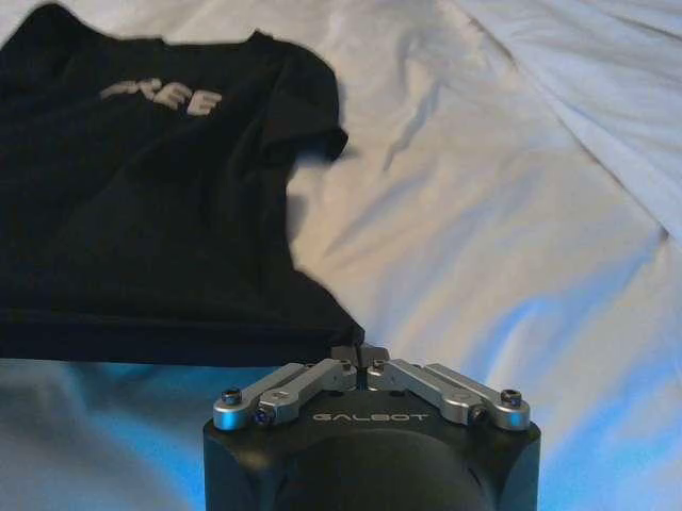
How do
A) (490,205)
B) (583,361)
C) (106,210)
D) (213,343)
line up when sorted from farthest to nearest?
1. (490,205)
2. (106,210)
3. (583,361)
4. (213,343)

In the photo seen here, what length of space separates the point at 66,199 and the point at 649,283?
51.4cm

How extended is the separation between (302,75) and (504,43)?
15.91 inches

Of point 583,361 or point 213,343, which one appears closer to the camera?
point 213,343

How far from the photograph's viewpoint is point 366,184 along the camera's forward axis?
17.30 inches

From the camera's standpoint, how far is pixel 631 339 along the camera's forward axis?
30.7 cm

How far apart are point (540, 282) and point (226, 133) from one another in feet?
1.174

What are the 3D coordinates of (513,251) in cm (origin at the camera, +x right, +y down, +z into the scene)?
(15.7, -0.5, 37.1)

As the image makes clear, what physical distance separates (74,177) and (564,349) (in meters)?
0.456

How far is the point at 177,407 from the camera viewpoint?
0.875 ft

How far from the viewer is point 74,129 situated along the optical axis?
1.536ft

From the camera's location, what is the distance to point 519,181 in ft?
1.475

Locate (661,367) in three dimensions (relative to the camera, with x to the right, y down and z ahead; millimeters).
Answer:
(230, 78, 292)

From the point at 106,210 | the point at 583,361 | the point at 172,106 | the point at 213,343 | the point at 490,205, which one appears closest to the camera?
the point at 213,343

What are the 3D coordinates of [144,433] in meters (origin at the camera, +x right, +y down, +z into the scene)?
(-0.118, 0.108, 0.254)

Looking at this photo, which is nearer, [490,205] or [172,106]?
[490,205]

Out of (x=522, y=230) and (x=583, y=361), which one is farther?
(x=522, y=230)

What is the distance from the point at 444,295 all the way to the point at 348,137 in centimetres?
25.8

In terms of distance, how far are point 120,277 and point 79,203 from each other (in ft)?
0.395

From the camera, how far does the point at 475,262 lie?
363mm

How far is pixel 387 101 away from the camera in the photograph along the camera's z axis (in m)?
0.580

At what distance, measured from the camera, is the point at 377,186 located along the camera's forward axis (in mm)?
437

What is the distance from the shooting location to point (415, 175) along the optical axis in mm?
456
